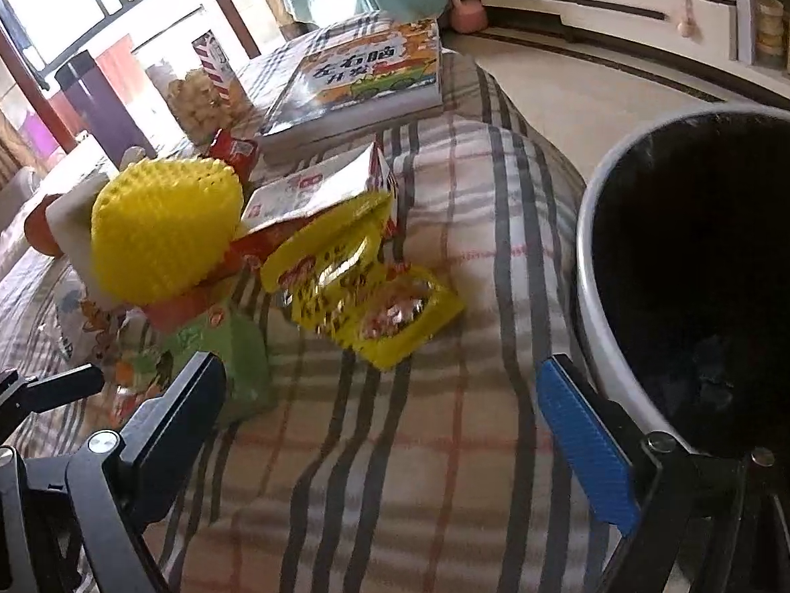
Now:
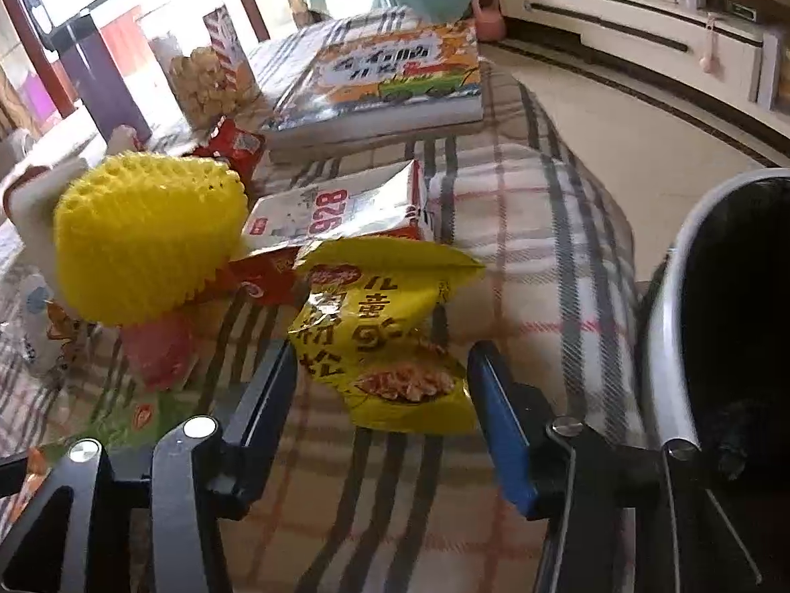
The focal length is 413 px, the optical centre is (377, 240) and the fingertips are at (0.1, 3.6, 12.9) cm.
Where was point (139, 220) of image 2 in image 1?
[157, 213]
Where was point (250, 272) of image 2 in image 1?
[250, 247]
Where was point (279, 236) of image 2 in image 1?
[271, 216]
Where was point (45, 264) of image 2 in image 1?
[81, 263]
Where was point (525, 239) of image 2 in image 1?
[470, 194]
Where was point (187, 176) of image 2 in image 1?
[193, 174]
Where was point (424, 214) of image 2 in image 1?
[387, 185]
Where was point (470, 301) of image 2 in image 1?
[422, 245]
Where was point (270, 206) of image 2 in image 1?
[263, 195]
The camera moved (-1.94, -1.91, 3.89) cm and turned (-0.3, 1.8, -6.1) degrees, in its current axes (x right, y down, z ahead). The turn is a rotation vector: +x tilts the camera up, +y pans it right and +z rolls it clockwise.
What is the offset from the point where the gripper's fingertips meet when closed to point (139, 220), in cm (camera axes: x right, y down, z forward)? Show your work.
Match in image 1: (157, 213)
Lens distortion: too large to triangulate
Estimated depth: about 12.7 cm
Right of the camera: about -8.3 cm
Down from the camera: about -0.7 cm
Offset = (right, down, depth) - fingertips = (-8.3, -0.7, 12.7) - (0.1, 3.6, 12.9) = (-8.4, -4.3, -0.2) cm
Between the fingers? no
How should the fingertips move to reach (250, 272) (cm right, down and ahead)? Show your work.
Match in image 1: (250, 247)
Lens distortion: small
Without the rotation = (250, 247) rotated by (0.3, -1.8, 6.1) degrees = (236, 231)
Disparity in y = 231 - 272 = -41 px
Pixels from centre = 231 - 240 = -9 px
Depth = (focal length * move down - pixels from centre * move ahead) / disparity = (413 * (-1.91) - (-9) * 3.89) / (-41) = (-788.83 - (-35.01)) / (-41) = -753.82 / (-41) = 18.4 cm
Right of the camera = (x - centre x) * depth / focal length = (250 - 377) * 18.4 / 413 = -5.7 cm
Down from the camera = (y - centre y) * depth / focal length = (272 - 240) * 18.4 / 413 = 1.4 cm
Offset = (right, down, depth) - fingertips = (-5.7, 1.4, 18.4) - (0.1, 3.6, 12.9) = (-5.8, -2.2, 5.5) cm
Between the fingers? no
